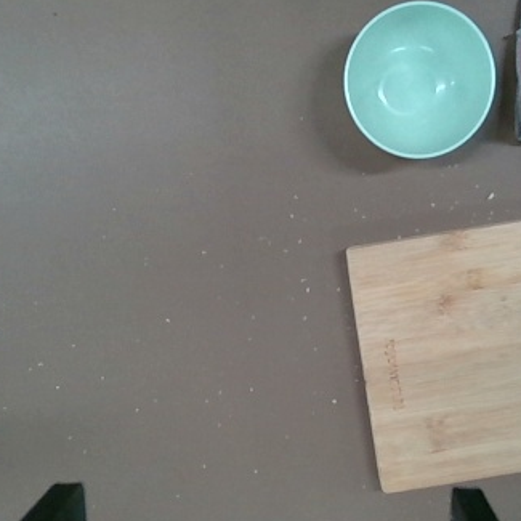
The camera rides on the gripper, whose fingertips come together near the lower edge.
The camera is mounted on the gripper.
1. What's the straight-line gap from fingertip to the cutting board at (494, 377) in centimeters?
44.2 cm
2. Say the move that gets the fingers lined up with the mint green bowl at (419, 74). Measure in centimeters.
right 10.2 cm, then up 18.7 cm
3. how far forward along the gripper's axis is the mint green bowl relative to the finger tips
Measure in centimeters.
38.0 cm
